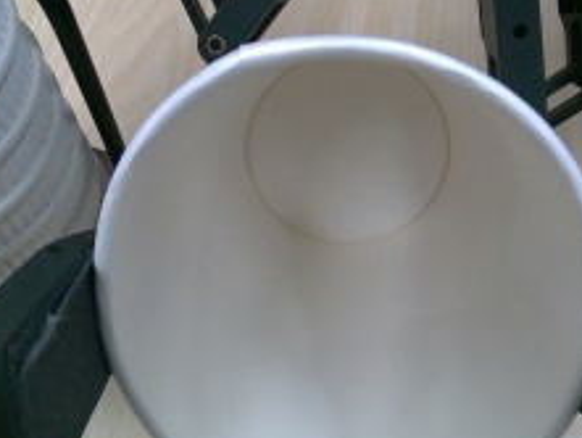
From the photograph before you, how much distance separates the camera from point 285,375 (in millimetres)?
106

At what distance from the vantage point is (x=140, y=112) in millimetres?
277

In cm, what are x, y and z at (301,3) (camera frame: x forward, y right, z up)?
(31.5, 0.5, 11.8)

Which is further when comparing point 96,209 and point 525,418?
point 96,209

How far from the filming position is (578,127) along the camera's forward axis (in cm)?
27.5

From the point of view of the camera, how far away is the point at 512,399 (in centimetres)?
9.0

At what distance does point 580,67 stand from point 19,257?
15.7 centimetres

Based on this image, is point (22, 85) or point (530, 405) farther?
point (22, 85)

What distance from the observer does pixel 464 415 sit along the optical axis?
0.307 feet

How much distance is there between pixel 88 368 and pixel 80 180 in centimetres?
10.6

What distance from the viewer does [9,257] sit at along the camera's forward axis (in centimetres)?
15.9

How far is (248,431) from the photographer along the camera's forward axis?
0.095m

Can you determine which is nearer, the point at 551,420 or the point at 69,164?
the point at 551,420

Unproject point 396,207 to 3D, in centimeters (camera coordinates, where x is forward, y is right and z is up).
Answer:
(14.7, 2.7, 0.3)

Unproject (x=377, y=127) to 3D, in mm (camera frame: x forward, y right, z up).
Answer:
(139, 21, 22)

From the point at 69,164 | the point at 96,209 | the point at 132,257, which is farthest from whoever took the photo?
the point at 96,209

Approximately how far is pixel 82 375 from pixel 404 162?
0.302 ft

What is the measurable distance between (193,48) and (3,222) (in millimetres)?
177

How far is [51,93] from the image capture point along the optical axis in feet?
0.510

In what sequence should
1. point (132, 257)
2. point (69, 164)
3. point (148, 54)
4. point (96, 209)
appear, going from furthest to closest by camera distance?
point (148, 54) > point (96, 209) > point (69, 164) > point (132, 257)

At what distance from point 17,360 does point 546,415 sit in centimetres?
7.3

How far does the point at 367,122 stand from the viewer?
0.139 meters
